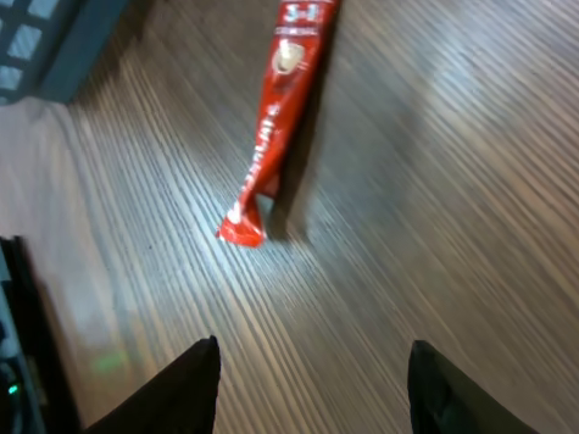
In gripper coordinates, the vertical delta from the gripper's pointing axis to the red snack stick is 1.2 inches up.
I need to move sideways to line up with the red snack stick, and the move is 0.7 inches left.
Counting only the direction the gripper points, the red snack stick is ahead of the jaw tips by 4.9 inches.
